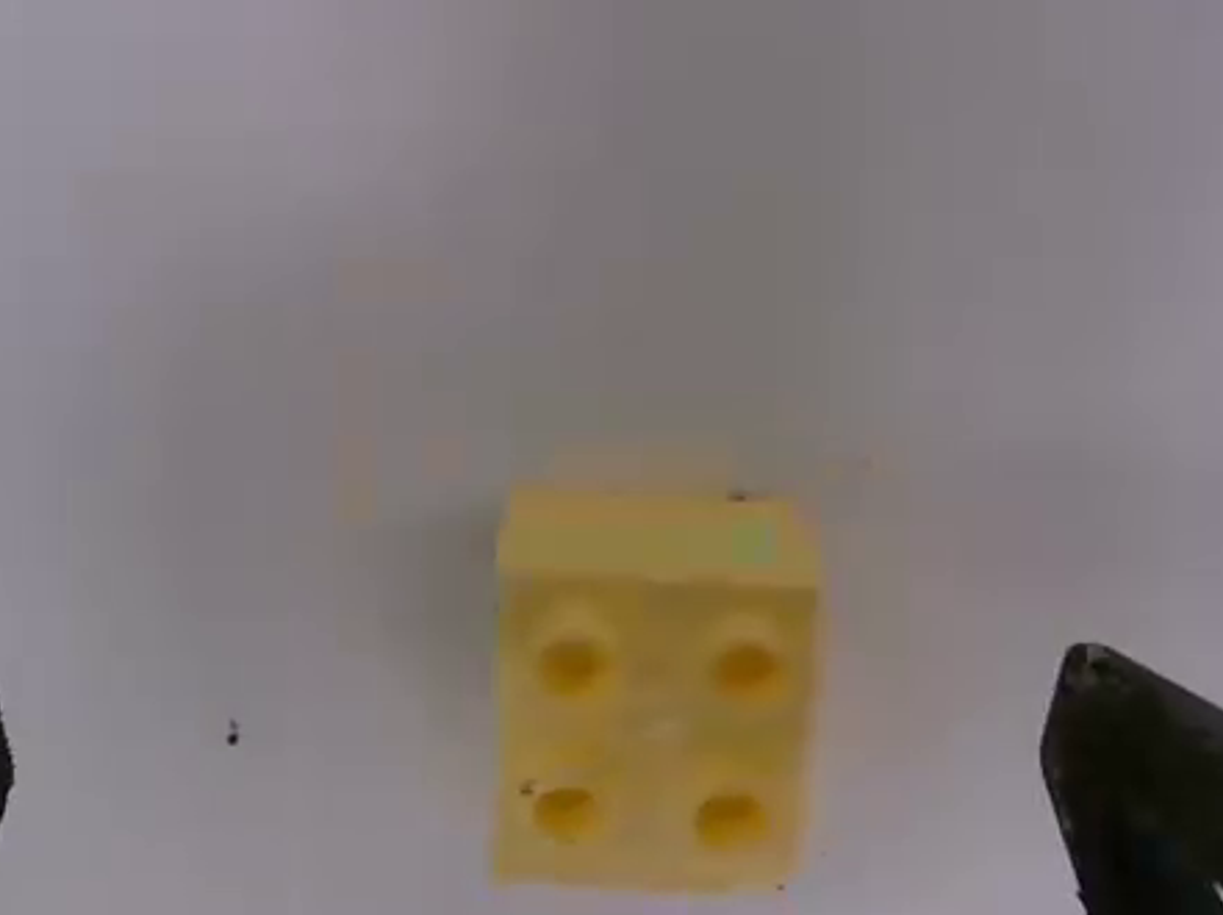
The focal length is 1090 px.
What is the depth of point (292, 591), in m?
0.13
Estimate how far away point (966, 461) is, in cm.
11.7
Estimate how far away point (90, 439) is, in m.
0.12
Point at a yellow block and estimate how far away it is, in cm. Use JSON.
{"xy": [655, 614], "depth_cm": 9.9}
